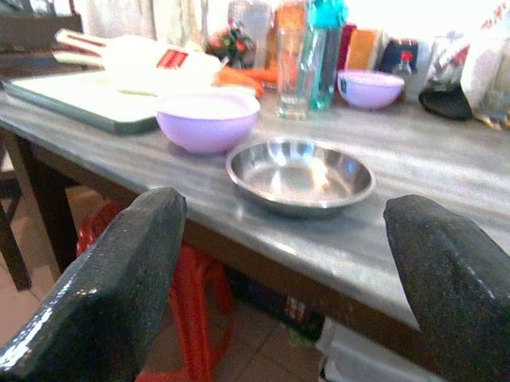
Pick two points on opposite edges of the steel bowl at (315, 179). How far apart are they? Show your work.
True span ≈ 14.4 cm
Endpoints: (227, 173), (374, 183)
Span in the image = √((374 - 227)² + (183 - 173)²) = 147 px
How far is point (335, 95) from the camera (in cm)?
75.0
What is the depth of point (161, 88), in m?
0.597
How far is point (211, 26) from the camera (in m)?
1.062
